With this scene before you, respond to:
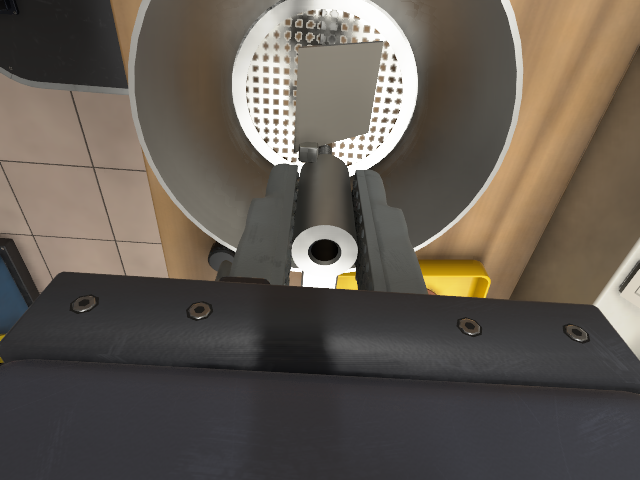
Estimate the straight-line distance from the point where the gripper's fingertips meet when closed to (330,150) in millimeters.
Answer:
32

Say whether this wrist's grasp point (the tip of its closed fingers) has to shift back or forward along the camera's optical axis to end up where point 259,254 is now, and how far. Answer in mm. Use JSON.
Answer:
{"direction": "back", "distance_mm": 57}

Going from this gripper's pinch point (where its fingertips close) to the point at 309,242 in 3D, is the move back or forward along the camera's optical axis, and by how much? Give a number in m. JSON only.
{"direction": "back", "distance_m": 0.036}

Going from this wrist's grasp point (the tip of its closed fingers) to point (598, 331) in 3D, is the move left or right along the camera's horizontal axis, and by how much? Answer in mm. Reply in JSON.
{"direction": "right", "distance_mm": 52}

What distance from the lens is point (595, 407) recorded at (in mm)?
60

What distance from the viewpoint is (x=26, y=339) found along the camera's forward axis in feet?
0.208

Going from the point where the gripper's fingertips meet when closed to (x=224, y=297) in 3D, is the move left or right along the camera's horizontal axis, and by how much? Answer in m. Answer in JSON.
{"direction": "left", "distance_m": 0.020}

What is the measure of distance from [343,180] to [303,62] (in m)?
0.045

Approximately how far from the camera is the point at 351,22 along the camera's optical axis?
0.763 feet

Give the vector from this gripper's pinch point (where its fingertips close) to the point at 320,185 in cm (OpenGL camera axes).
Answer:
(-0.2, -0.2, 1.9)

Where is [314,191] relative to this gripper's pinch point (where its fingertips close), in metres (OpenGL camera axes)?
(-0.004, -0.004, 0.021)

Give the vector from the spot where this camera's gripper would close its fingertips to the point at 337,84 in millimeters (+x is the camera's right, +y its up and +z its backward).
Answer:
(5, 41, 5)

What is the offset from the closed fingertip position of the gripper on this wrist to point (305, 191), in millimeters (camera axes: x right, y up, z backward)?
(-7, -4, 17)

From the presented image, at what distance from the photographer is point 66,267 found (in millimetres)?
1523

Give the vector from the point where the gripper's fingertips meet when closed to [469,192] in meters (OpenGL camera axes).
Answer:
(0.089, 0.007, -0.074)

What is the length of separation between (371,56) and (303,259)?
93 mm

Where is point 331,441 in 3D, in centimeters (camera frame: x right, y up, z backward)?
(0.2, -2.7, -5.3)

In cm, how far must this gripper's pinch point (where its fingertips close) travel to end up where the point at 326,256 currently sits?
3.9

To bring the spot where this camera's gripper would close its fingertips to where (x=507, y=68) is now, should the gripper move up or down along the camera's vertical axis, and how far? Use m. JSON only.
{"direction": "up", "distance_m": 0.064}
